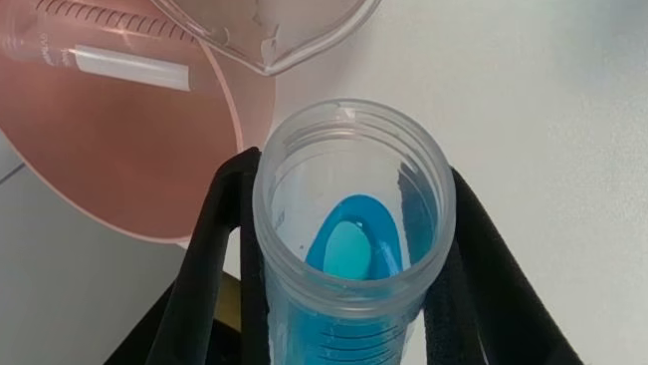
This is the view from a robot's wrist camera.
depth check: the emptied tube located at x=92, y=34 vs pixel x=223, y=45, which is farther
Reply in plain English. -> Given the emptied tube located at x=92, y=34 and pixel x=223, y=45, the farther one from the lens is the emptied tube located at x=92, y=34.
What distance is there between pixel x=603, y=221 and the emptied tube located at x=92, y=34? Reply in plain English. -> Straight-line distance, pixel x=603, y=221 to the emptied tube located at x=92, y=34: 23.0 cm.
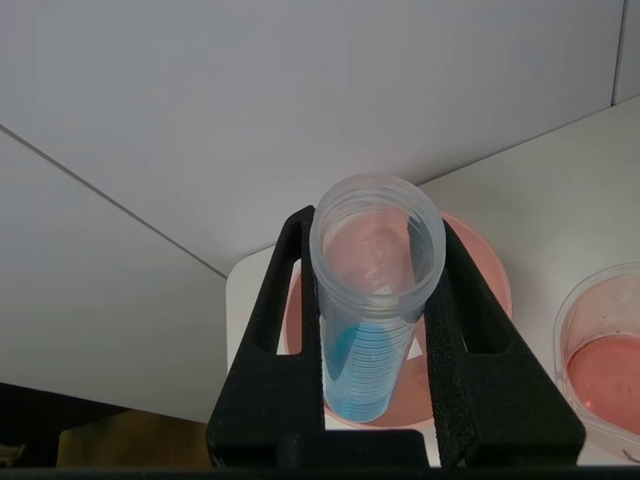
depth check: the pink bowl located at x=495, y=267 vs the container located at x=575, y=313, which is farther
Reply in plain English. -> Given the pink bowl located at x=495, y=267 and the container located at x=575, y=313, the farther one from the lens is the pink bowl.
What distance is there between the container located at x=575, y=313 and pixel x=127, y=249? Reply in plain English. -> Straight-line distance, the container located at x=575, y=313 to pixel x=127, y=249: 36.5 cm.
